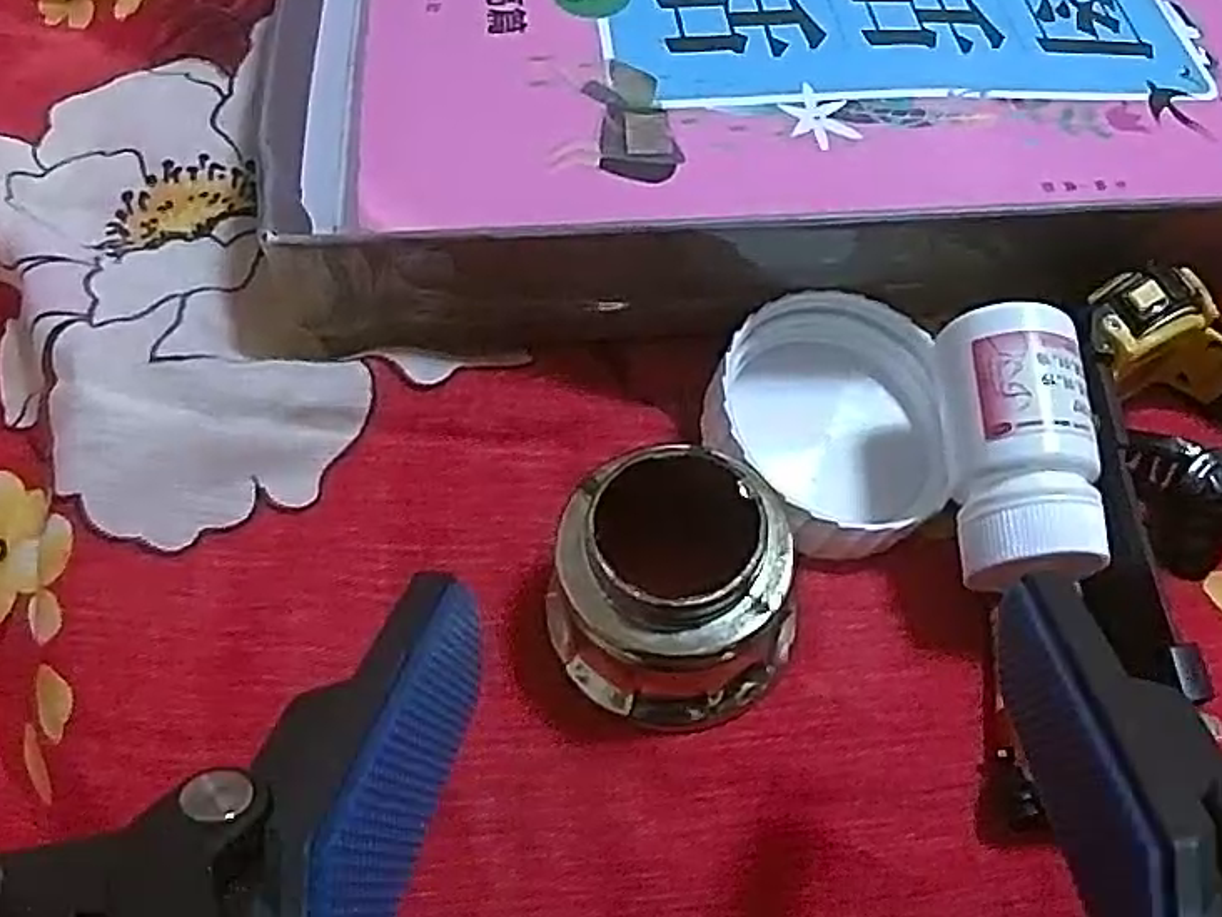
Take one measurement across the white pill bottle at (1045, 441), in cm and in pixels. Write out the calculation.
Physical size: about 2.6 cm
Edges: (950, 454), (1098, 434)
Apparent size = sqrt((1098 - 950)^2 + (454 - 434)^2) = 149 px
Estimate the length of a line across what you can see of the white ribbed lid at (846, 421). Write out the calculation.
Physical size: about 5.1 cm
Edges: (751, 315), (933, 519)
Apparent size = sqrt((933 - 751)^2 + (519 - 315)^2) = 273 px
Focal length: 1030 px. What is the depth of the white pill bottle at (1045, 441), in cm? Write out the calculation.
Distance = focal length * physical size / apparent size = 1030 * 2.6 / 149 = 18.0 cm
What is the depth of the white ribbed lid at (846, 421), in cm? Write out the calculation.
Distance = focal length * physical size / apparent size = 1030 * 5.1 / 273 = 19.2 cm
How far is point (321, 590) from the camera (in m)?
0.157
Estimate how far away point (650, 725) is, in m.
0.157
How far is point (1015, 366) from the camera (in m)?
0.172
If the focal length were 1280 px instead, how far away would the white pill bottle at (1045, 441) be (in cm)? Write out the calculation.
Distance = focal length * physical size / apparent size = 1280 * 2.6 / 149 = 22.3 cm
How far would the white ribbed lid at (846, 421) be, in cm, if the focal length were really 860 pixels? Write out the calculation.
Distance = focal length * physical size / apparent size = 860 * 5.1 / 273 = 16.1 cm
